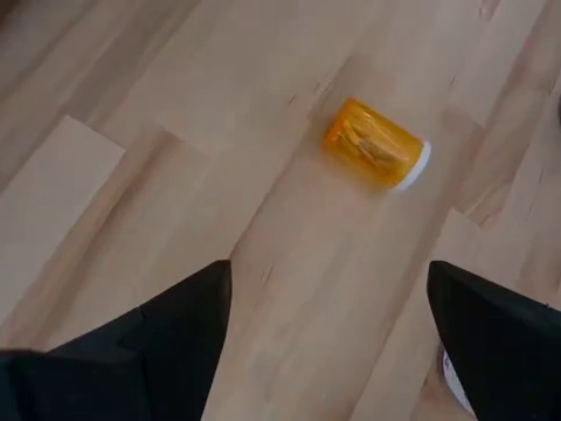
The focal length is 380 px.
The lateral shift required before the jaws line up with the white cap seen at (423, 158) is 7 cm right.
Along where the gripper points, the separation between its tips and the amber yellow-lidded bottle is 16 cm.
You point straight at the amber yellow-lidded bottle after moving 3 cm right and 1 cm up.
The forward distance from the fingertips along the gripper's axis to the white cap seen at (423, 158) is 16 cm.
